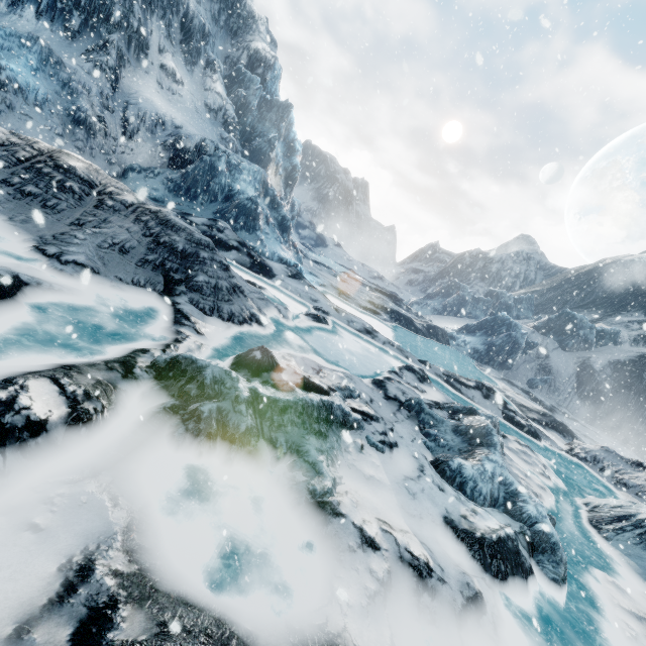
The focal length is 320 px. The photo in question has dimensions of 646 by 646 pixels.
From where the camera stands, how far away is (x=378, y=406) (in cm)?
862

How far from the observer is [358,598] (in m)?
3.67

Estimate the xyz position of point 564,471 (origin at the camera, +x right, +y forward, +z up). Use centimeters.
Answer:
(1045, 1396, -644)

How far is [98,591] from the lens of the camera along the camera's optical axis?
95.3 inches

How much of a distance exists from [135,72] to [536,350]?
46277 millimetres

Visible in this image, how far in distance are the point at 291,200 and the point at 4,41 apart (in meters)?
30.4

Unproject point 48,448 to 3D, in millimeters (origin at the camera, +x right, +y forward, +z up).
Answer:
(-2875, 3389, -1318)

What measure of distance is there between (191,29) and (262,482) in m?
41.0

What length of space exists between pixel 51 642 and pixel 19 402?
217 cm

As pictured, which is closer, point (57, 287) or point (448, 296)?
point (57, 287)

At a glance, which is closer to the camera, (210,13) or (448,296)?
(210,13)

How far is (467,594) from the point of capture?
441cm

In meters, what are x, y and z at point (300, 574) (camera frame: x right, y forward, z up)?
(-0.26, 3.75, -2.92)

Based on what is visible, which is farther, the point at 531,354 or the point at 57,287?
the point at 531,354

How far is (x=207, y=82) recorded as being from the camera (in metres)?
32.0

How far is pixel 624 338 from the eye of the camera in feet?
127

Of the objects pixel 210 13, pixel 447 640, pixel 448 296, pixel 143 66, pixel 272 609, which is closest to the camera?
pixel 272 609

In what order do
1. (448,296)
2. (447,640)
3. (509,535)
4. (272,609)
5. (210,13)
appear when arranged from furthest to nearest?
(448,296)
(210,13)
(509,535)
(447,640)
(272,609)

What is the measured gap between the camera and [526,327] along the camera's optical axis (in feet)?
129

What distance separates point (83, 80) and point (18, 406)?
23217mm

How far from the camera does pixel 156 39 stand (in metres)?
27.1

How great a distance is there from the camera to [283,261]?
2159 cm

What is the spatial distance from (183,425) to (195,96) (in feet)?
116
